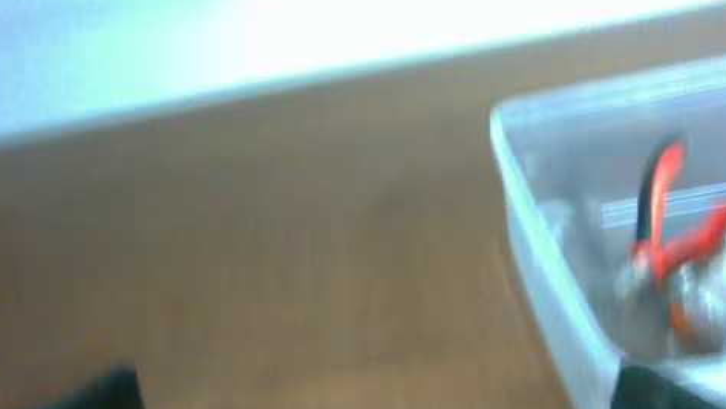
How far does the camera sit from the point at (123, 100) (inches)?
25.5 inches.
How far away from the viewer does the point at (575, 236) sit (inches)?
13.4 inches.
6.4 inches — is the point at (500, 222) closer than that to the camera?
No.
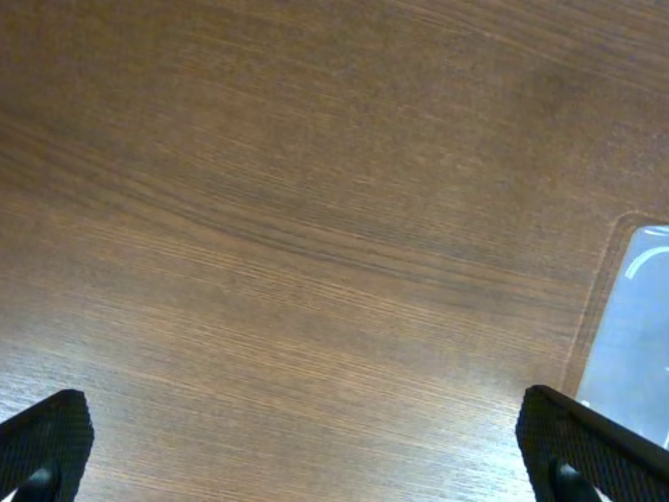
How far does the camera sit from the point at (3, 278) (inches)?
11.3 inches.
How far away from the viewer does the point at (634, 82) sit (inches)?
12.0 inches.
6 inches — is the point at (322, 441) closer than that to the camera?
No.
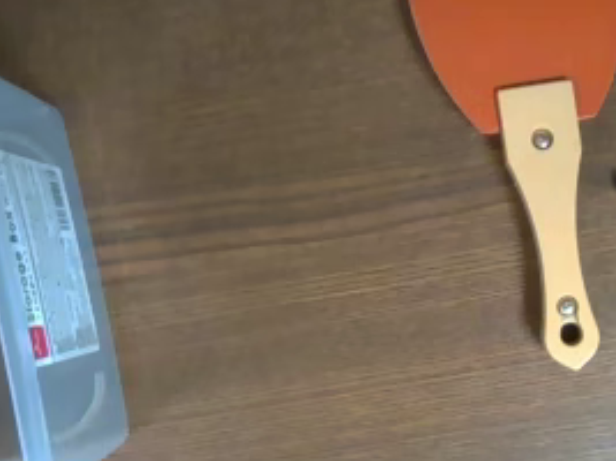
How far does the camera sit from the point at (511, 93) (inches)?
12.9 inches.
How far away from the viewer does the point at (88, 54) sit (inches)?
15.1 inches.
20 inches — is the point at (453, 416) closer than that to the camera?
Yes.
